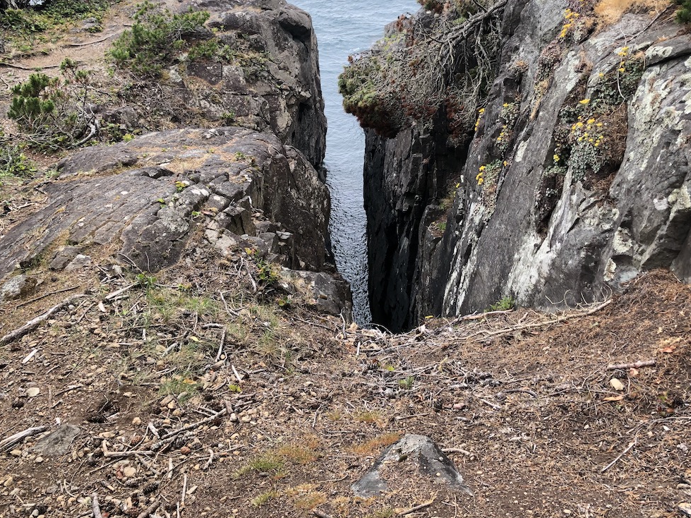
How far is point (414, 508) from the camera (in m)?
3.936
